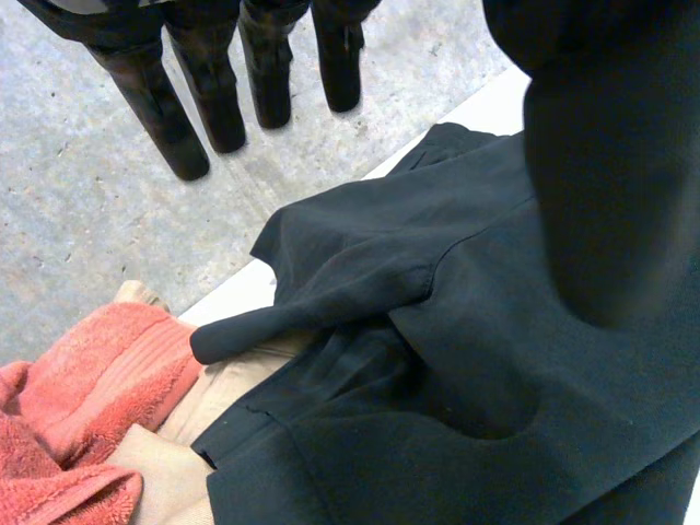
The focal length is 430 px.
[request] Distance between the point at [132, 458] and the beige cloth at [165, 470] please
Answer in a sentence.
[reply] Taking depth into account, the point at [132, 458] and the beige cloth at [165, 470] are 26 millimeters apart.
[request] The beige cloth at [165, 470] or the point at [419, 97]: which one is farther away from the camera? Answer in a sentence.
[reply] Of the beige cloth at [165, 470] and the point at [419, 97], the one with the larger depth is the point at [419, 97].
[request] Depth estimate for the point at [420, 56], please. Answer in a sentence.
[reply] The distance between the lens and the point at [420, 56] is 743 millimeters.
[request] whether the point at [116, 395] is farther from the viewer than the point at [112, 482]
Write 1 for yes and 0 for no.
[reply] 1
